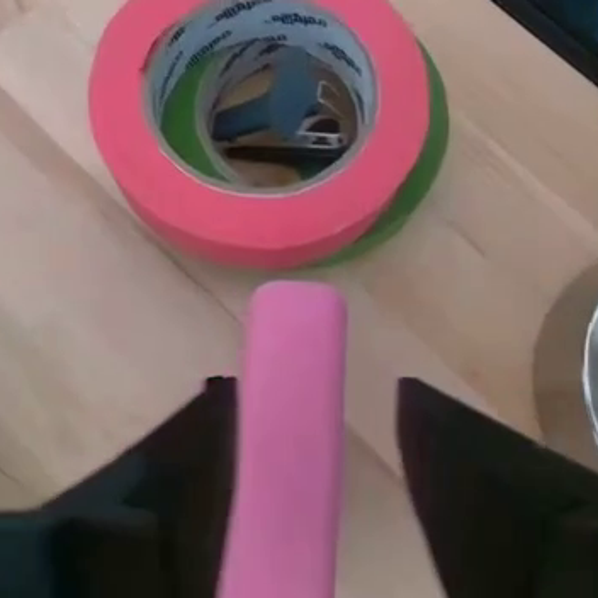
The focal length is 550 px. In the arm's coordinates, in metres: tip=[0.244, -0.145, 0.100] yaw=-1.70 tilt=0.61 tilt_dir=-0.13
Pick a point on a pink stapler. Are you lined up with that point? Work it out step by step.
Pink stapler: pixel (284, 423)
Spot straight below the gripper: (312, 418)
Gap right in the picture ~ -0.007 m
Gap up in the picture ~ -0.002 m
Picture right, in the arm's axes = (cos(yaw), sin(yaw)) = (cos(-1.70), sin(-1.70)) = (-0.129, -0.992)
Picture up, in the arm's axes = (-sin(yaw), cos(yaw)) = (0.992, -0.129)
Move = gap right * picture right + gap up * picture up = -0.007 * (-0.129, -0.992) + (-0.002) * (0.992, -0.129) = (-0.001, 0.007) m
Target = tip + move = (0.244, -0.145) + (-0.001, 0.007) = (0.243, -0.138) m
Length of the move = sqrt((-0.001)**2 + 0.007**2) = 0.007 m
Lined up (within 0.02 m)? 0.007 < 0.02, so yes
